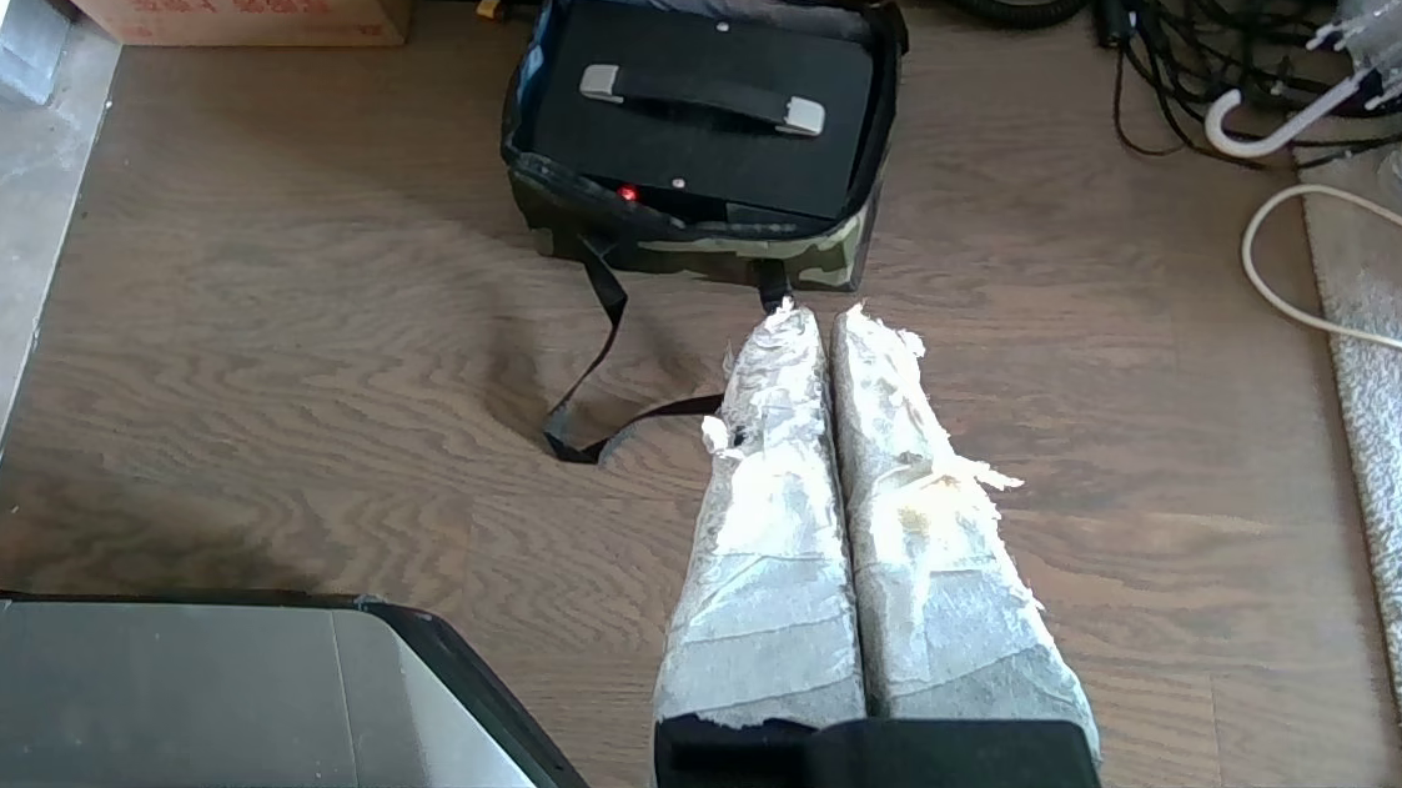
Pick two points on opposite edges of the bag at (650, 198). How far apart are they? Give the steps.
Physical span ≈ 28.6 cm
Opposite edges: (514, 198), (877, 198)
Span in the image = 877 − 514 = 363 px
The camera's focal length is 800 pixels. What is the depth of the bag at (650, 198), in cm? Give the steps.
Depth = focal length × physical span / span in the image = 800 × 28.6 / 363 = 63.0 cm
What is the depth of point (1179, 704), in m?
0.646
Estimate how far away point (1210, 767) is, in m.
0.634
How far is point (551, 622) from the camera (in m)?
0.671
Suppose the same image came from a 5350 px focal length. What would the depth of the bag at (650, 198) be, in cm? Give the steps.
Depth = focal length × physical span / span in the image = 5350 × 28.6 / 363 = 421.5 cm
